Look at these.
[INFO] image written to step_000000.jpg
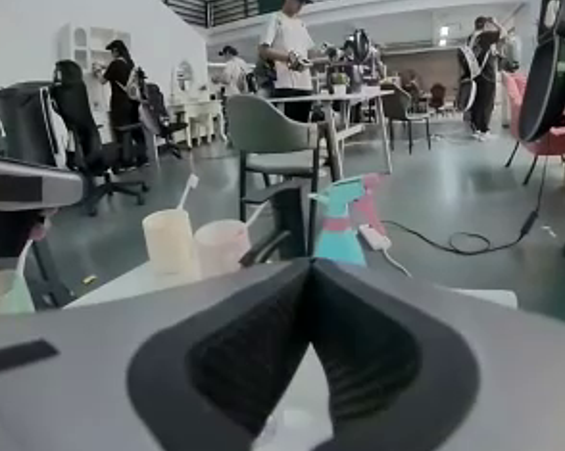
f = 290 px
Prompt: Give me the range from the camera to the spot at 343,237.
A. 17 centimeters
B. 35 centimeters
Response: B.

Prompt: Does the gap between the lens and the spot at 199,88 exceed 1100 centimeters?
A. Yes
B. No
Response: B.

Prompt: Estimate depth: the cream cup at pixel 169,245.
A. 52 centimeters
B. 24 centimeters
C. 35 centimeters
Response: A.

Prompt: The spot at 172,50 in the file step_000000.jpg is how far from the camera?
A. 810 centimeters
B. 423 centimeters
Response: B.

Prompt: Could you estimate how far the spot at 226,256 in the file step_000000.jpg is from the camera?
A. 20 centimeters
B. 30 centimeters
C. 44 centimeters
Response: C.

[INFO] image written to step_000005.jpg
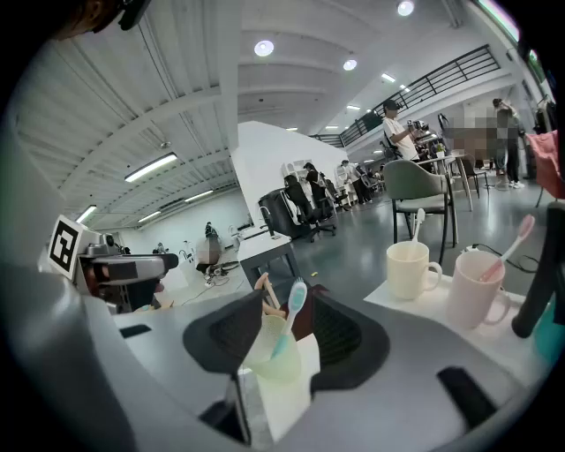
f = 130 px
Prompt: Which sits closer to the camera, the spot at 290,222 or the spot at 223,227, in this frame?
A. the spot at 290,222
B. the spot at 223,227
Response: A.

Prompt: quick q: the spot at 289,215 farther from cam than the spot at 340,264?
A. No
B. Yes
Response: B.

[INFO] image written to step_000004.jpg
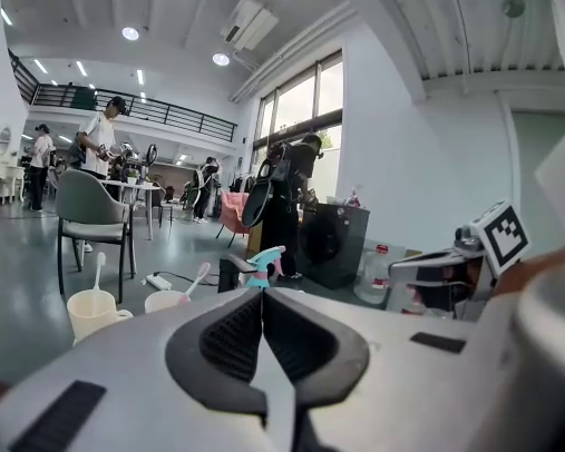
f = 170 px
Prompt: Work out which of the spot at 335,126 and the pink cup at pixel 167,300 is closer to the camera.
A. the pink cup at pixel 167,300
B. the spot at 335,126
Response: A.

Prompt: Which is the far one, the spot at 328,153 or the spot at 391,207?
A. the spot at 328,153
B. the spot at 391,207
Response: A.

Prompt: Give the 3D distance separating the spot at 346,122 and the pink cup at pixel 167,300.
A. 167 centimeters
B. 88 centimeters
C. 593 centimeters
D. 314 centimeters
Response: D.

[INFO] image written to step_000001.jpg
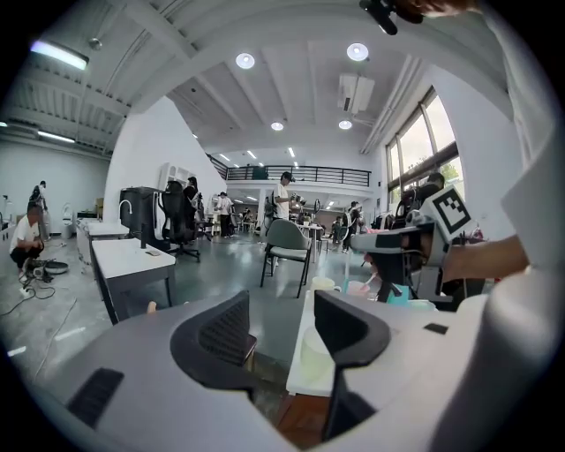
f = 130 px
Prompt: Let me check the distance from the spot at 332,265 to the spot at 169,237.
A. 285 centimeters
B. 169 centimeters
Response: A.

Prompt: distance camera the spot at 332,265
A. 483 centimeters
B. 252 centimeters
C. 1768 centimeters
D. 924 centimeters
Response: B.

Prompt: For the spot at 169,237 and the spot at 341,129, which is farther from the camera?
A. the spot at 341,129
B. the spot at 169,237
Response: A.

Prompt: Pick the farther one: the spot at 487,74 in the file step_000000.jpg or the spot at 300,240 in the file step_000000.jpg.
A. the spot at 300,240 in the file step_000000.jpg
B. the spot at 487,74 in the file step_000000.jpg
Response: B.

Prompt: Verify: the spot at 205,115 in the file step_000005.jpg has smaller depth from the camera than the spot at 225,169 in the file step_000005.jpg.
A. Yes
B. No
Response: A.

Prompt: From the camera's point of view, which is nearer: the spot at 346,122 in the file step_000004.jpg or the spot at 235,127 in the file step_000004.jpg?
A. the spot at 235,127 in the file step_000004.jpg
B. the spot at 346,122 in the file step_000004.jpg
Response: B.

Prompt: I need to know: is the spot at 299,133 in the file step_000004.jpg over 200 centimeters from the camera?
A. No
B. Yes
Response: B.

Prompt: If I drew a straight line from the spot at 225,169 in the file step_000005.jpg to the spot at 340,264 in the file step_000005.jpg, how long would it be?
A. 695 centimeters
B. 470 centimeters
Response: B.

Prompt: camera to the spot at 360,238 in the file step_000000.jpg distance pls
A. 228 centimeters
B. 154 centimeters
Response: B.

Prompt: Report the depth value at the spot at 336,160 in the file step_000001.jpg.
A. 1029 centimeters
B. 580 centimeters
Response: B.

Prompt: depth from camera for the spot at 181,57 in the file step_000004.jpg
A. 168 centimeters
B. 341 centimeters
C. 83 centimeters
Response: B.

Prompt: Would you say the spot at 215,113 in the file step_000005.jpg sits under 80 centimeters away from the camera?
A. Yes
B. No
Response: B.

